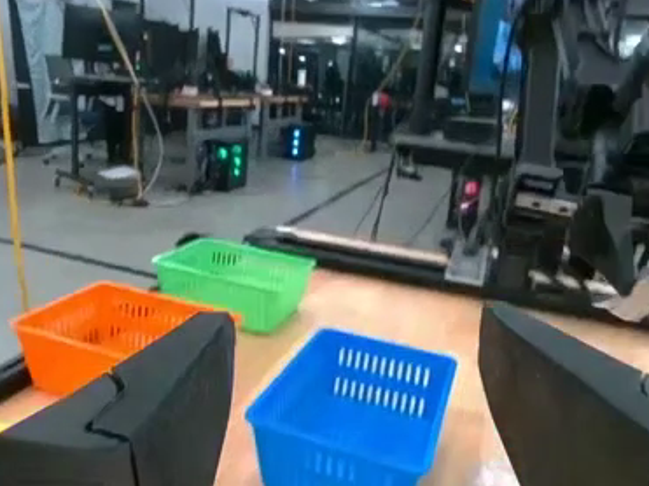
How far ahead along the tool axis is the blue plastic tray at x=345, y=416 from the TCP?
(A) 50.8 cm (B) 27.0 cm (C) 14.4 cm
(B)
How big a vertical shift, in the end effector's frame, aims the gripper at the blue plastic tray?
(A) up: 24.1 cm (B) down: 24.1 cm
(B)
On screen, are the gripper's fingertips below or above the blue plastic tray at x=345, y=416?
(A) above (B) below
(A)
